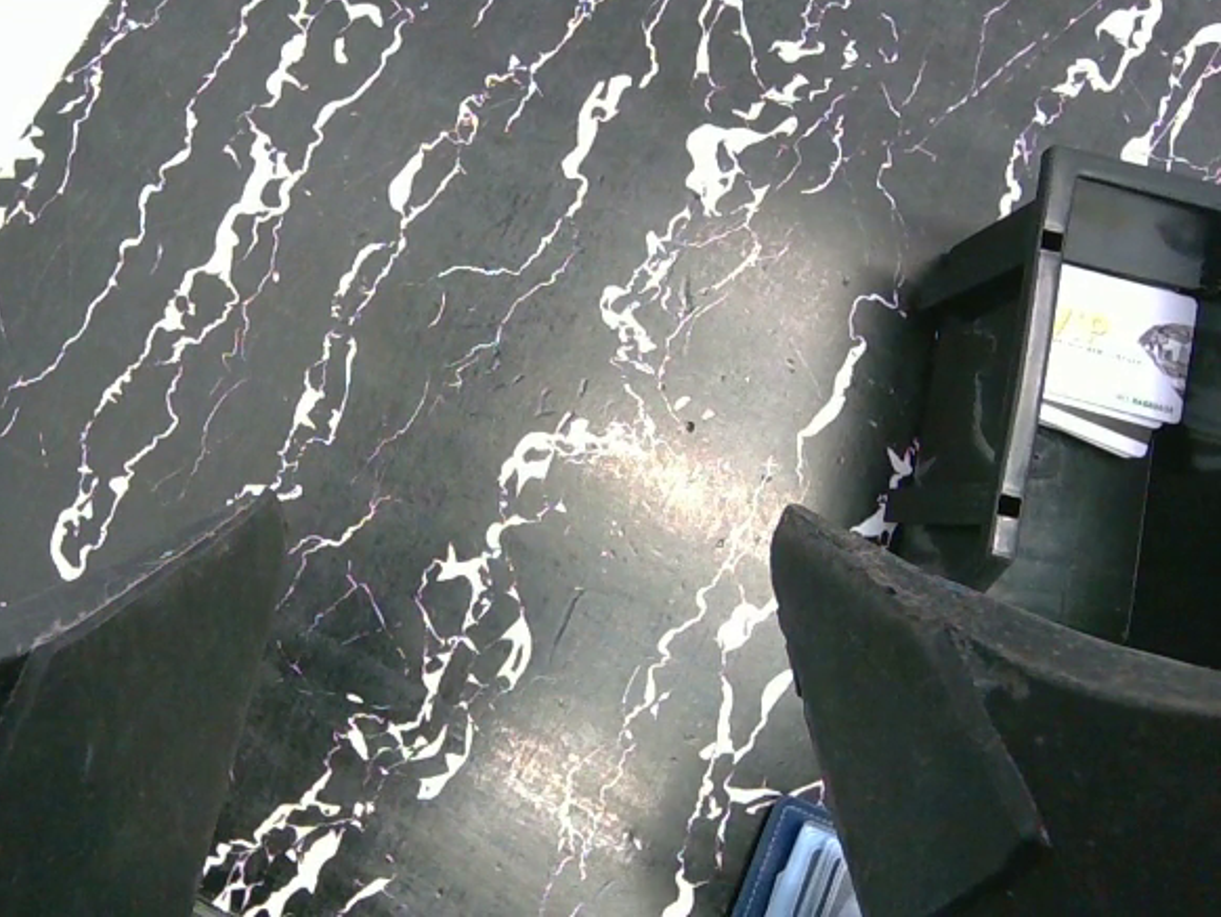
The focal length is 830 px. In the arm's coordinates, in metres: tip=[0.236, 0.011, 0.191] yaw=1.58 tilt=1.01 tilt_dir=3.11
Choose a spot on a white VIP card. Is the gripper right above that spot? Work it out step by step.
White VIP card: at (1121, 349)
Spot straight below the gripper: (505, 528)
Offset right in the picture ≈ 0.249 m
Offset up in the picture ≈ 0.073 m
Picture right, in the arm's axes = (cos(yaw), sin(yaw)) = (cos(1.58), sin(1.58)) = (-0.009, 1.000)
Picture up, in the arm's axes = (-sin(yaw), cos(yaw)) = (-1.000, -0.009)
Move = offset right × picture right + offset up × picture up = 0.249 × (-0.009, 1.000) + 0.073 × (-1.000, -0.009) = (-0.075, 0.248) m
New position = tip + move = (0.236, 0.011) + (-0.075, 0.248) = (0.161, 0.259) m
Distance to move = √((-0.075)² + 0.248²) = 0.259 m
Lined up (within 0.02 m)? 0.259 ≥ 0.02, so no
